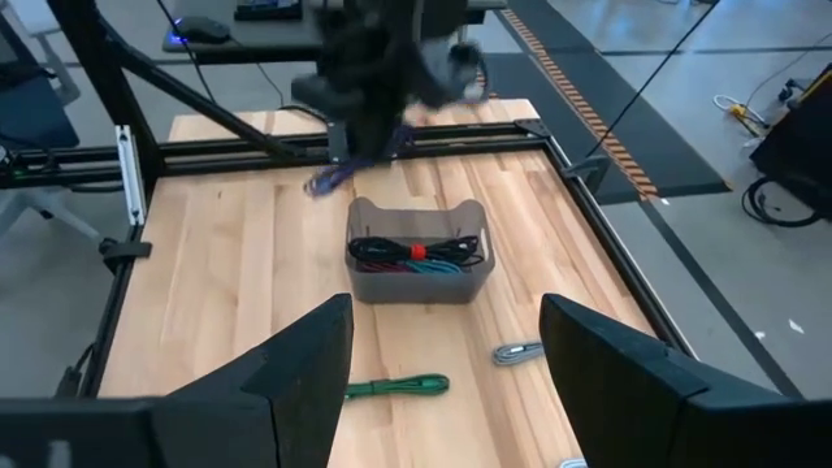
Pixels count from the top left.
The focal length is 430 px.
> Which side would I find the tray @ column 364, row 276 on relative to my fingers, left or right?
Left.
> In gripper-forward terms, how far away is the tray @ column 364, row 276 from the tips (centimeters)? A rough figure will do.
40 centimeters.
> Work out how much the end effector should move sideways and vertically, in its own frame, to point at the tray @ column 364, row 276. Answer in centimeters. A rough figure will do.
Left 7 centimeters / down 18 centimeters.
